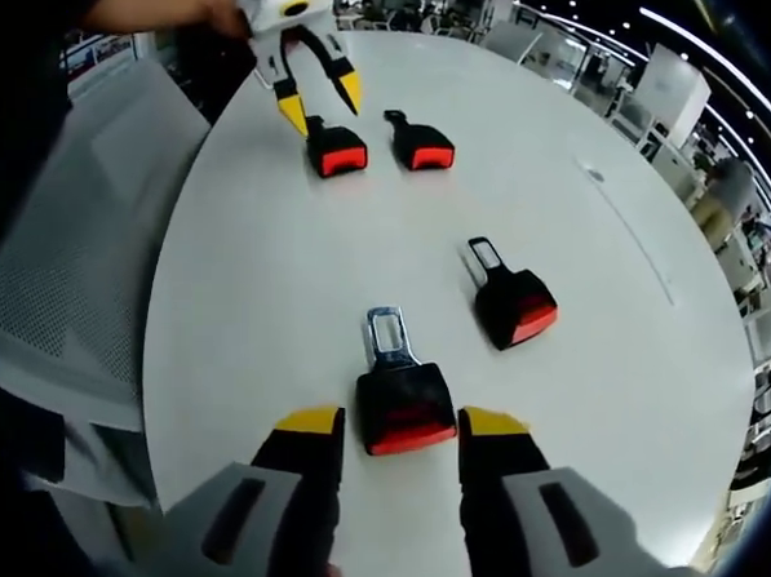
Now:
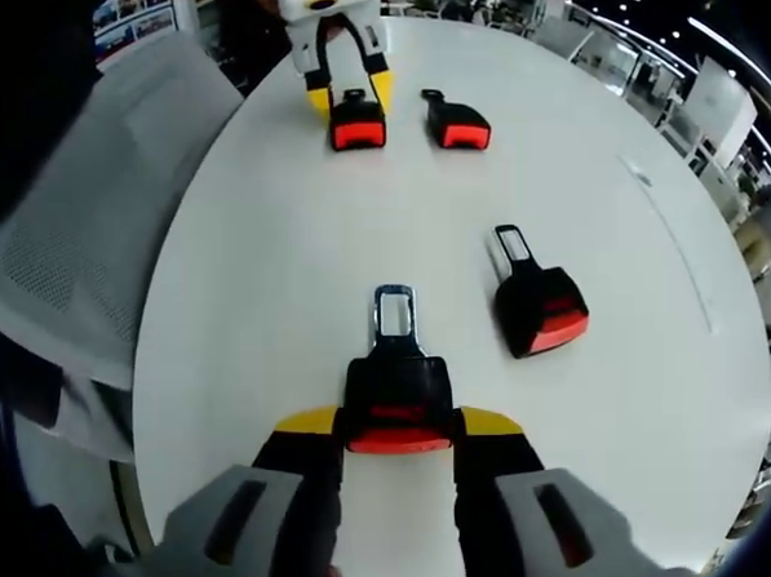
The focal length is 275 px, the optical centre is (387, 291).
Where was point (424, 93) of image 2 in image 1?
[387, 114]
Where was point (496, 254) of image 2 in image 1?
[472, 265]
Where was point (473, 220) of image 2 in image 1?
[445, 234]
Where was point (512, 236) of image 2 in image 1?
[483, 247]
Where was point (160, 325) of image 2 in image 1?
[160, 360]
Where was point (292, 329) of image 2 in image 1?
[297, 350]
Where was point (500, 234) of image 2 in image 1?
[473, 246]
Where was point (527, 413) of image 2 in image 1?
[518, 401]
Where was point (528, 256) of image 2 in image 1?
[499, 262]
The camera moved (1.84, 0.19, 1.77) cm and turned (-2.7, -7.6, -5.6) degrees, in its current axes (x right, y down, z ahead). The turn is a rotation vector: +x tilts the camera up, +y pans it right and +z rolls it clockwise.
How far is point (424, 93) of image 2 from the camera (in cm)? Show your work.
Same point in image 1: (387, 114)
Lens distortion: too large to triangulate
Depth by eye: about 28.6 cm
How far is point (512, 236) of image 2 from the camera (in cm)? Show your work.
Same point in image 1: (483, 247)
Lens distortion: too large to triangulate
Depth by eye: about 16.9 cm
